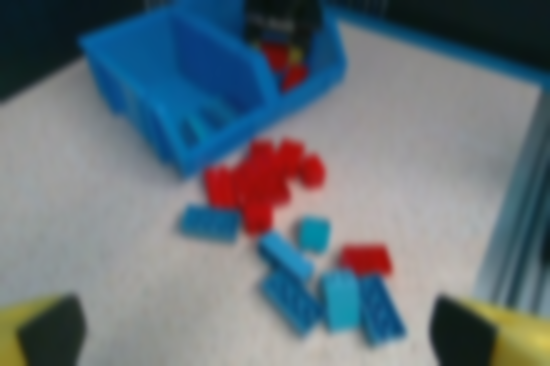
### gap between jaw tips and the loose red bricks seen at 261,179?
Approximately 14.0 inches

